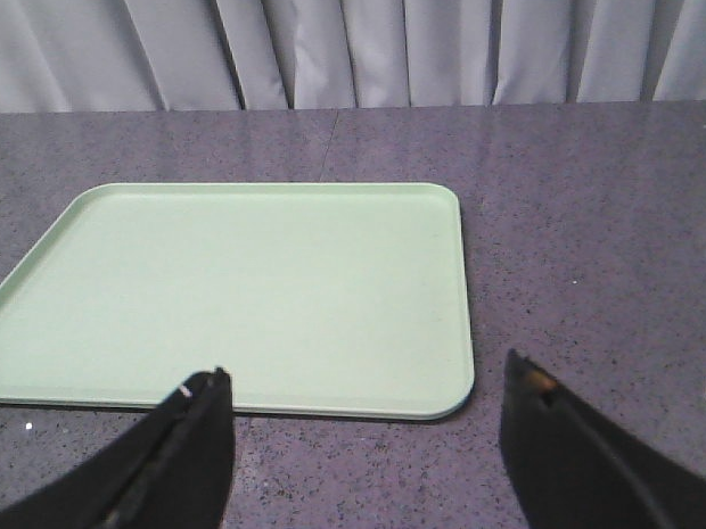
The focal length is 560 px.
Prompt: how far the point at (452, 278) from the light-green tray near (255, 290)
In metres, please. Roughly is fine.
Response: Roughly 0.16 metres.

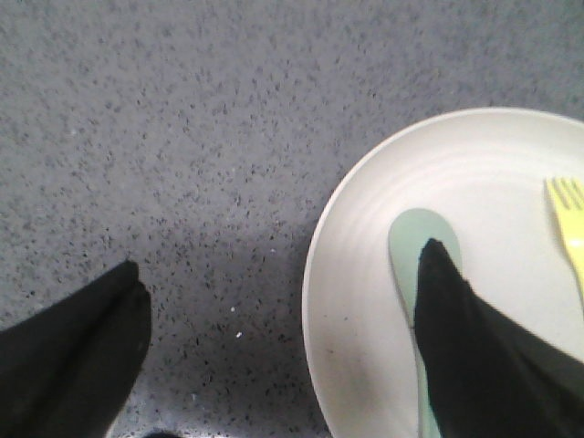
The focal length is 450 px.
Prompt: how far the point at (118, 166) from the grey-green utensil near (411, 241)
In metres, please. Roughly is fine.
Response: Roughly 0.17 metres.

